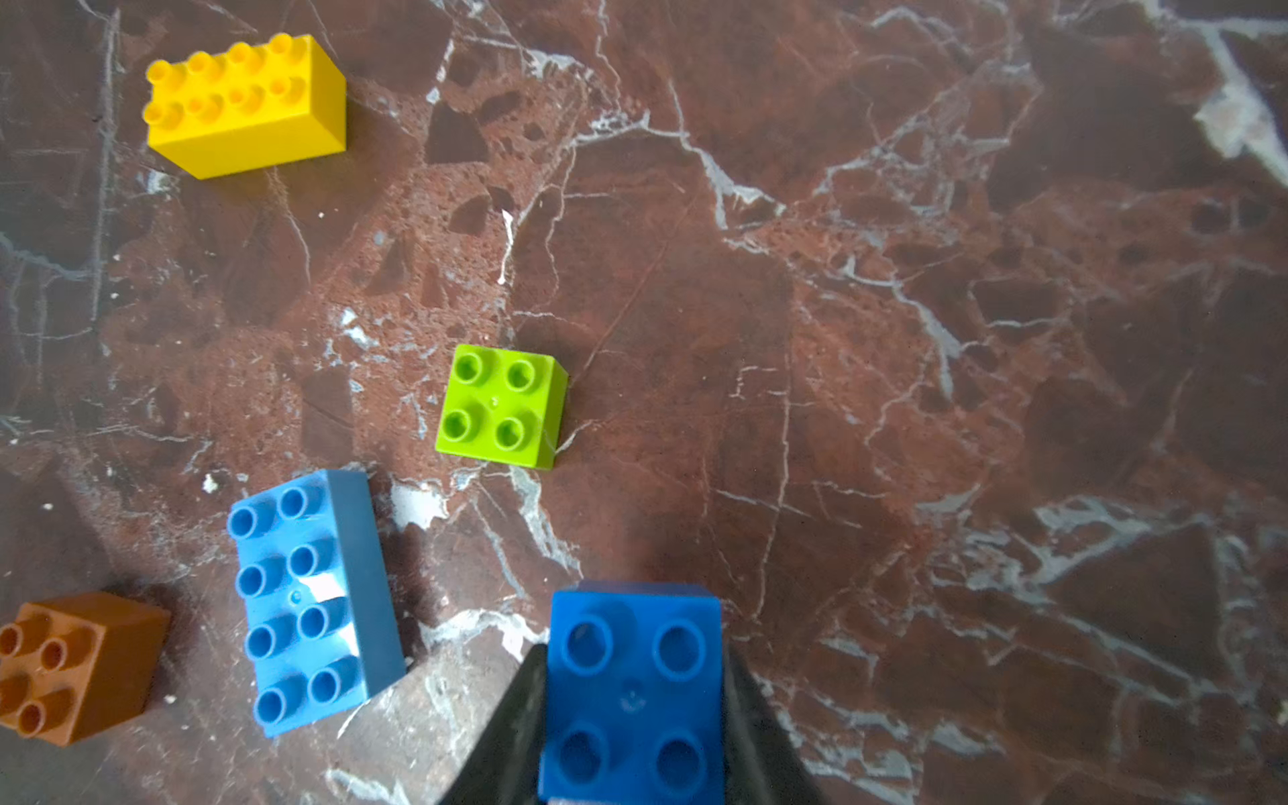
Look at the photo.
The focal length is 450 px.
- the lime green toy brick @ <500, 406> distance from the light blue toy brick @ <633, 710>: 8.5 cm
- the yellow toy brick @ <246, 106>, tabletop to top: 2.3 cm
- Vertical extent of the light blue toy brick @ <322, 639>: 2.2 cm
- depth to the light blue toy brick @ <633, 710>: 7.9 cm
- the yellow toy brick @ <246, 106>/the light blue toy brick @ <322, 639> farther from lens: the yellow toy brick
